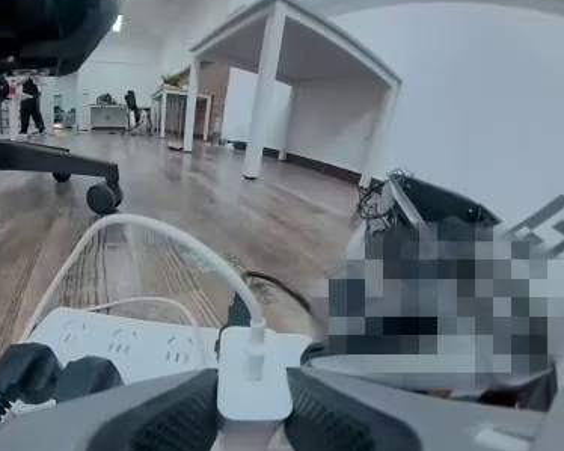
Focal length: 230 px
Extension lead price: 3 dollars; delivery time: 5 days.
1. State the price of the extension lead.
The extension lead costs 3 dollars.
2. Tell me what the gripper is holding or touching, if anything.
The gripper is holding a white charger with a white cable plugged into it.
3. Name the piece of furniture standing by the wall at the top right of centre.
It is a white table.
4. Which sits closer to the camera, the white table at x=288, y=61 or the white charger at x=255, y=395, in this frame?
white charger
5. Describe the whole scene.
The photo shows an office-like room with a wood-look floor and pale walls, seen from a low viewpoint. A gripper is at a white power strip in the foreground, with cables and a pixelated area to the right. White tables, a wheeled chair base and a person in dark clothes can be seen further back.
6. i need the depth for the spot at x=297, y=394
[cm]
7.9
